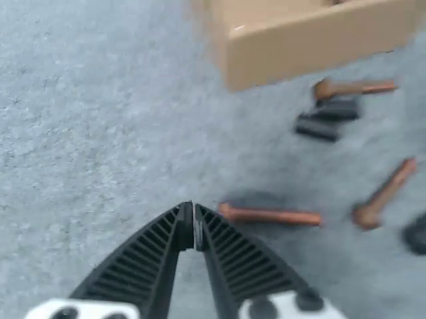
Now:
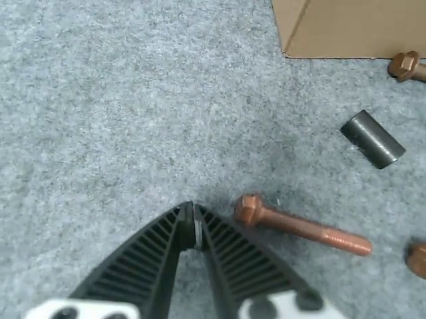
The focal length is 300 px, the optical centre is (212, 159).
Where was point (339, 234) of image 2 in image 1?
[295, 214]
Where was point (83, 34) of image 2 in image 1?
[81, 116]
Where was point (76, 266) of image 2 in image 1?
hidden
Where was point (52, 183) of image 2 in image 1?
[85, 229]
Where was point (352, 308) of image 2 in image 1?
[318, 265]
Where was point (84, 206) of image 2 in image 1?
[111, 239]
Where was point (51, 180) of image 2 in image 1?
[84, 227]
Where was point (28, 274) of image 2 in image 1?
hidden
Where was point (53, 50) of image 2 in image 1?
[63, 134]
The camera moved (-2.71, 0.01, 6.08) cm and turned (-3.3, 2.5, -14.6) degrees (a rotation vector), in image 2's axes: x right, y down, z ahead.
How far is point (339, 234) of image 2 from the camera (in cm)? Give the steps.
In image 1: (295, 214)
Lens distortion: small
Without the rotation = (295, 214) rotated by (3.3, -2.5, 14.6) degrees = (266, 213)
Disparity in x = 266 - 339 = -73 px
Pixels from centre = 266 - 212 = 54 px
Depth = (focal length * move right - pixels from centre * move ahead) / disparity = (300 * (-2.71) - 54 * 6.08) / (-73) = (-813 - 328.32) / (-73) = -1141.32 / (-73) = 15.6 cm
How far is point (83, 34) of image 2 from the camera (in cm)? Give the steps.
In image 1: (81, 116)
Lens distortion: small
Without the rotation = (81, 116) rotated by (3.3, -2.5, 14.6) degrees = (81, 63)
Disparity in y = 63 - 34 = 29 px
Pixels from centre = 63 - 159 = -96 px
Depth = (focal length * move down - pixels from centre * move ahead) / disparity = (300 * 0.01 - (-96) * 6.08) / 29 = (3 - (-583.68)) / 29 = 586.68 / 29 = 20.2 cm
